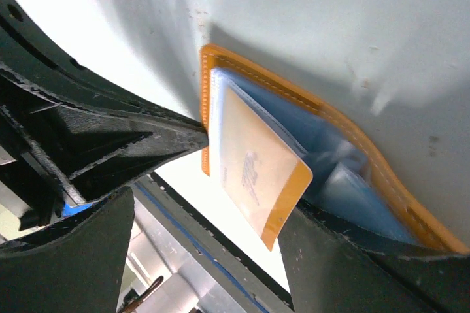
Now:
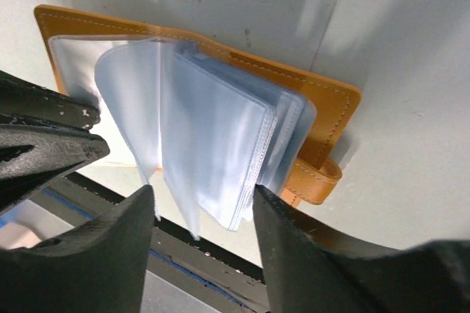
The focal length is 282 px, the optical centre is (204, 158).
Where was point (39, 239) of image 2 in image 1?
[136, 223]
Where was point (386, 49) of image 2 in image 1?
out of view
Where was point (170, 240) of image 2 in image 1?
[257, 283]
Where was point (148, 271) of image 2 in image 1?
[228, 293]
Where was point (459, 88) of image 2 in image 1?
out of view
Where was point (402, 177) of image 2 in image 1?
out of view
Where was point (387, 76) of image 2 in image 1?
out of view
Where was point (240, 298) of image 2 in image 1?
out of view
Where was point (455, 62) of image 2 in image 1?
out of view
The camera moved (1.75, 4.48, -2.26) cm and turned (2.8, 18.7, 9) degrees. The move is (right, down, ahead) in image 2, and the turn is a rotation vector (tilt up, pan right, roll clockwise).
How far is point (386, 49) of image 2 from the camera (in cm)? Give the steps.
Match in image 1: out of view, so can't triangulate
Estimated depth: about 10.2 cm
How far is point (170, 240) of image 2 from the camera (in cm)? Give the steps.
Match in image 1: (257, 283)
Lens distortion: small
Without the rotation = (257, 283) rotated by (-2.8, -18.7, -9) degrees = (185, 295)
Disparity in y = 295 - 240 = 55 px
Pixels from centre = 295 - 158 = 137 px
Depth = (focal length * move down - pixels from centre * move ahead) / disparity = (282 * 4.48 - 137 * (-2.26)) / 55 = (1263.36 - (-309.62)) / 55 = 1572.98 / 55 = 28.6 cm
